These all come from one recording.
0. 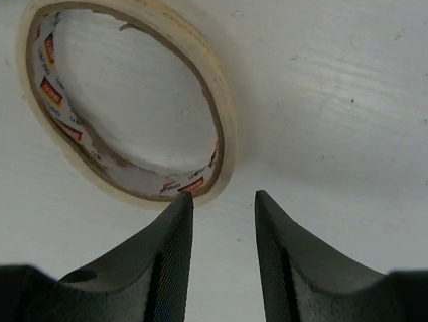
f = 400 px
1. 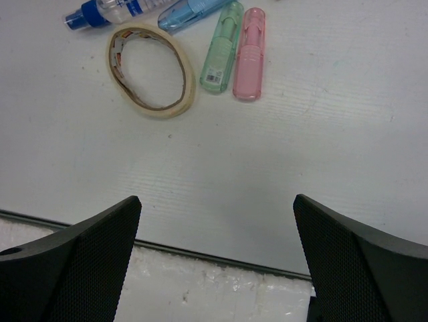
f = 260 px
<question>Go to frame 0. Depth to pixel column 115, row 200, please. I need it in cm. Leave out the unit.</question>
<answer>20.2</answer>
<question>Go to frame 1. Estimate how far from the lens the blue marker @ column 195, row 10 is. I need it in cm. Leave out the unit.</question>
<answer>25.1</answer>
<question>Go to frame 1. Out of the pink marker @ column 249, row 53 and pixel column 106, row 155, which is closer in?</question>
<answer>pink marker @ column 249, row 53</answer>
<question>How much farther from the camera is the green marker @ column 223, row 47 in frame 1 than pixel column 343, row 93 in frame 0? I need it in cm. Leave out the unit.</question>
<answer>8.3</answer>
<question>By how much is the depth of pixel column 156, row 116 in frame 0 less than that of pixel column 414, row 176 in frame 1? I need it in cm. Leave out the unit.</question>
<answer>6.2</answer>
